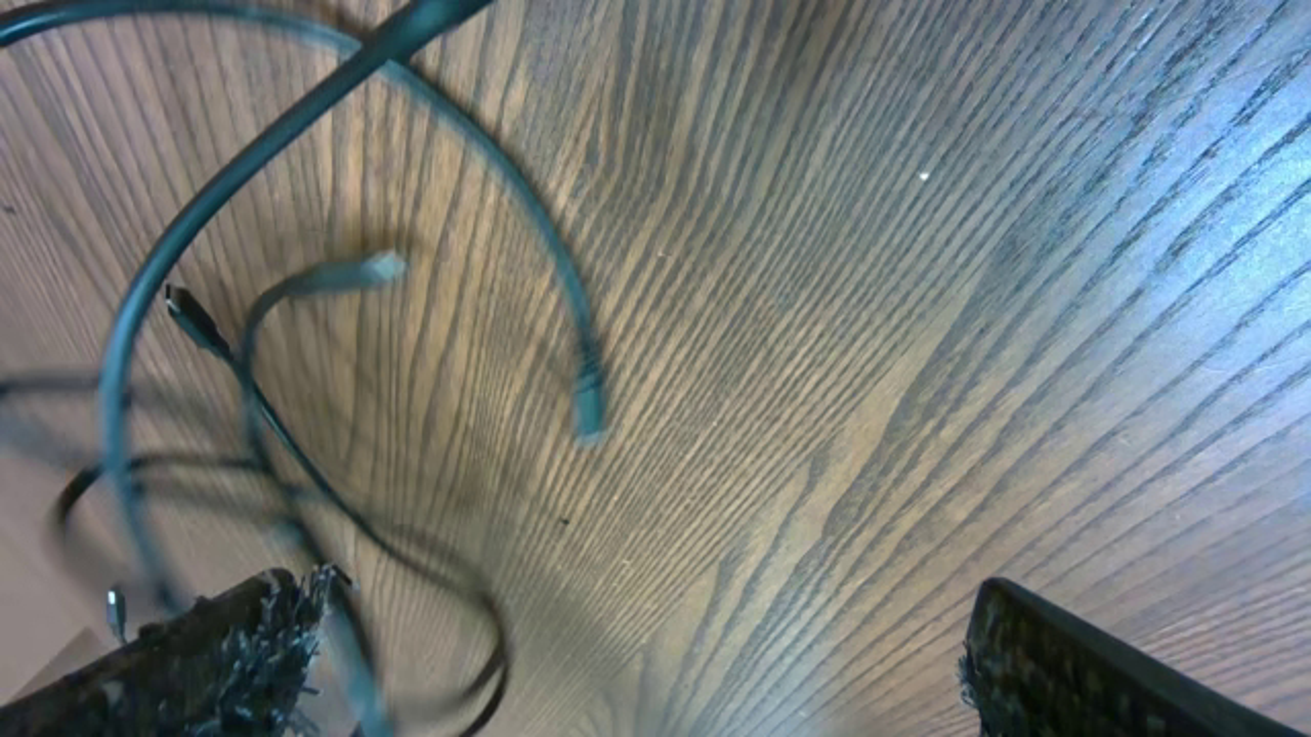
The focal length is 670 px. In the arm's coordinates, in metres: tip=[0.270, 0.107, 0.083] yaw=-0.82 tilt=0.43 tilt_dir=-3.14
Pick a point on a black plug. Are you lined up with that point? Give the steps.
Black plug: at (189, 314)
Going straight down, the gripper lands at: (767, 261)
Error right in the image: about -0.215 m
Error up in the image: about -0.068 m
Image right, in the arm's axes = (cos(yaw), sin(yaw)) = (cos(-0.82), sin(-0.82)) = (0.682, -0.731)
Image up, in the arm's axes = (-sin(yaw), cos(yaw)) = (0.731, 0.682)
Move = error right * image right + error up * image up = -0.215 * (0.682, -0.731) + (-0.068) * (0.731, 0.682) = (-0.196, 0.111) m
New position = tip + move = (0.270, 0.107) + (-0.196, 0.111) = (0.074, 0.218) m
Length of the move = sqrt((-0.196)^2 + 0.111^2) = 0.225 m
Lined up (within 0.02 m)? 0.225 >= 0.02, so no
